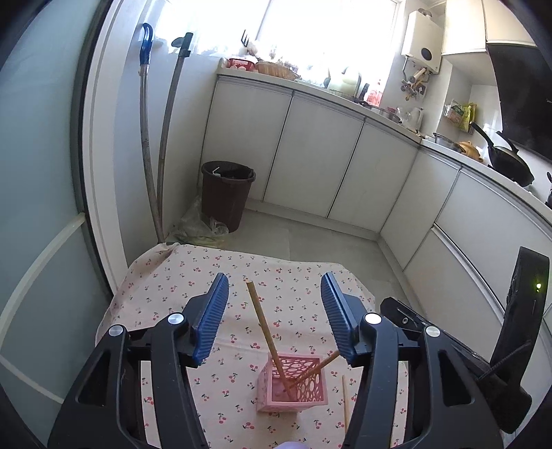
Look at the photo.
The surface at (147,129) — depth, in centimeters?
38.4 cm

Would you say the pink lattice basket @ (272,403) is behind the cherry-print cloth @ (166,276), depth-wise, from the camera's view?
nope

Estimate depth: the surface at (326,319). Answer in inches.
16.7 in

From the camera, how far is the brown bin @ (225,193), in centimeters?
90.9 cm

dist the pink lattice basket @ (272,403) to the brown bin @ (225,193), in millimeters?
833 mm

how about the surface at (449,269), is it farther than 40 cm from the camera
yep

